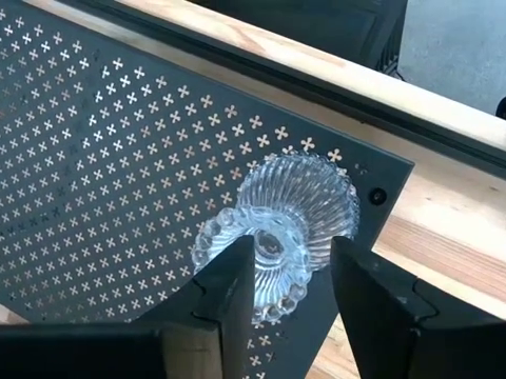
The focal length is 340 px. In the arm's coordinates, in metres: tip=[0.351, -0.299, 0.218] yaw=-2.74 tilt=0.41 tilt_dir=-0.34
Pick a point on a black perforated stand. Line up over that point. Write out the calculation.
Black perforated stand: at (98, 146)
Spot straight below the gripper: (329, 213)
Gap right in the image ≈ -0.147 m
Gap up in the image ≈ 0.036 m
Image right, in the arm's axes = (cos(yaw), sin(yaw)) = (cos(-2.74), sin(-2.74)) = (-0.920, -0.391)
Image up, in the arm's axes = (-sin(yaw), cos(yaw)) = (0.391, -0.920)
Move = gap right × image right + gap up × image up = -0.147 × (-0.920, -0.391) + 0.036 × (0.391, -0.920) = (0.149, 0.024) m
Goal = tip + move = (0.351, -0.299) + (0.149, 0.024) = (0.500, -0.275) m
Length of the move = √(0.149² + 0.024²) = 0.151 m
Lined up before moving (within 0.02 m)? 0.151 ≥ 0.02, so no
